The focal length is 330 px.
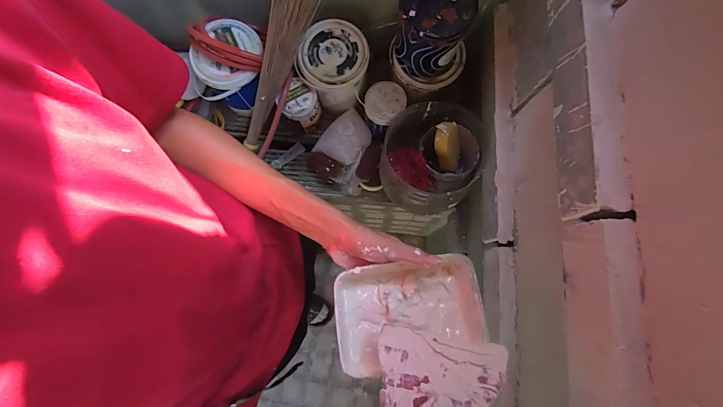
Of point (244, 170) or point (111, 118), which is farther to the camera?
point (244, 170)

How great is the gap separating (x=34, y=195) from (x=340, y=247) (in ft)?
0.88

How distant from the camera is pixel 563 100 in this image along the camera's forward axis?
46.6cm

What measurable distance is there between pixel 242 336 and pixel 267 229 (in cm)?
12.8

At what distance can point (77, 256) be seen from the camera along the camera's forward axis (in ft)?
0.61

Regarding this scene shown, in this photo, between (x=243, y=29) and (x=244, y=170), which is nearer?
(x=244, y=170)

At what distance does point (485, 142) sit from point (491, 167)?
7.6 cm

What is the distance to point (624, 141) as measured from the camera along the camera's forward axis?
399 mm

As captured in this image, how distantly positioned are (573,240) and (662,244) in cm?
8.5

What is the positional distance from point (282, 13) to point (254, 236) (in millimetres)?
552

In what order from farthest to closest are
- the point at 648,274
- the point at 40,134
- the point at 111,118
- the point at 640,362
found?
the point at 648,274
the point at 640,362
the point at 111,118
the point at 40,134

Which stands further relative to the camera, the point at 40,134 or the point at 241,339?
the point at 241,339

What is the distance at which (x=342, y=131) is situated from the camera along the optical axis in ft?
2.90

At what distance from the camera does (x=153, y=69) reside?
297 mm

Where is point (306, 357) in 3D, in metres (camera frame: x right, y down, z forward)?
(-0.228, 0.633, 1.335)

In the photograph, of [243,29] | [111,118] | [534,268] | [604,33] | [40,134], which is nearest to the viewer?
[40,134]

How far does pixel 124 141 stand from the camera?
0.22m

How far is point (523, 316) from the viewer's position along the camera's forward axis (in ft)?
1.94

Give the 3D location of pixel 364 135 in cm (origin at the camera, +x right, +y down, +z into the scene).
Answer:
(0.9, -19.0, 90.8)

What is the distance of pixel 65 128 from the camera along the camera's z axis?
181mm

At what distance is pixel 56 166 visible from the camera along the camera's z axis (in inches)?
6.83

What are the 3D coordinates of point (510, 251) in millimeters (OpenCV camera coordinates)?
(295, 95, 645)

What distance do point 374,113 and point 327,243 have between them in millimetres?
526
